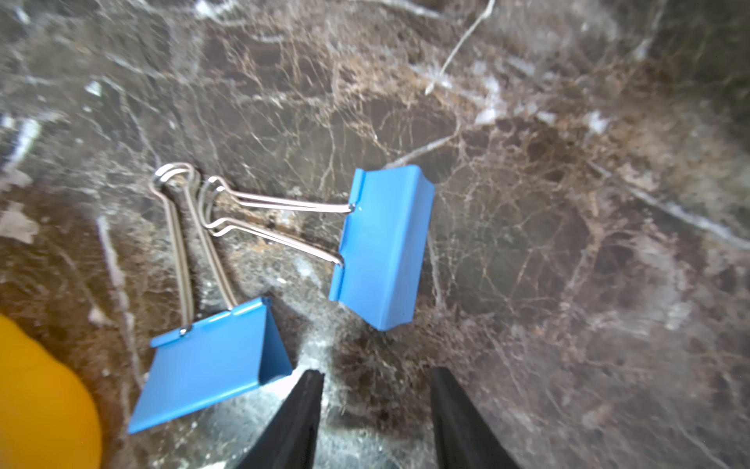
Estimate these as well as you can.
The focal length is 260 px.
Say whether the arm needs to shift left or right to align with the blue binder clip at (222, 355). Answer: Left
What's the forward offset of the blue binder clip at (222, 355) from the fingertips along the tool axis? Answer: Around 0.7 cm
